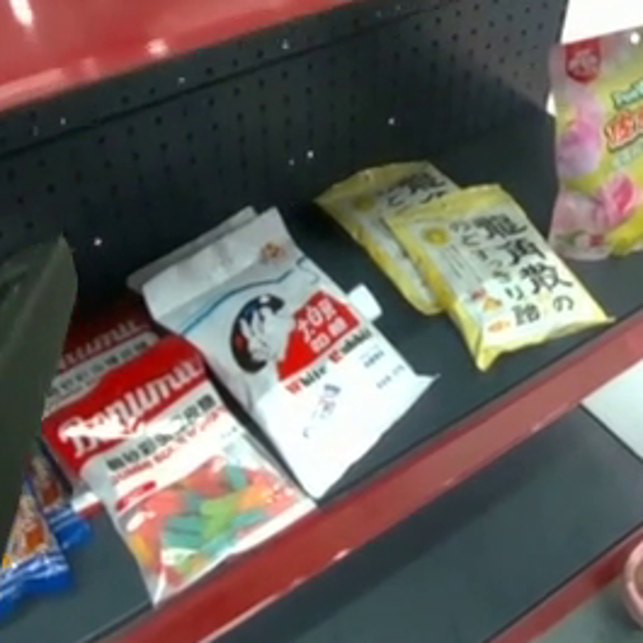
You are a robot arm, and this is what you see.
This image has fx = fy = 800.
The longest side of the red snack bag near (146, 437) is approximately 16 cm.
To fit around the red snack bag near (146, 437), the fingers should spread 11 cm.
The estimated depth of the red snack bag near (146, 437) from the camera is 56 cm.
